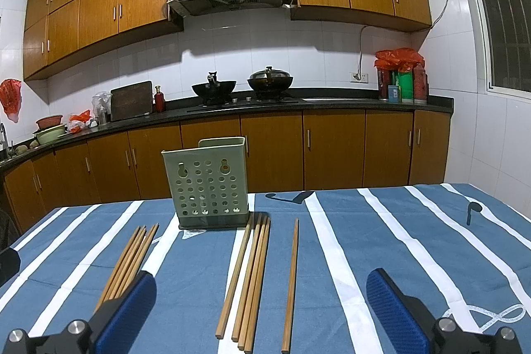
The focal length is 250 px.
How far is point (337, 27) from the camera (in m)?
1.737
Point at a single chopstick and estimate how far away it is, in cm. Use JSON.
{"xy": [292, 281], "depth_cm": 30.8}
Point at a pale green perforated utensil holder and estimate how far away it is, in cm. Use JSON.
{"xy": [208, 185], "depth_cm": 41.4}
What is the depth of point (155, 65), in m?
1.836
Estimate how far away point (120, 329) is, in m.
0.073
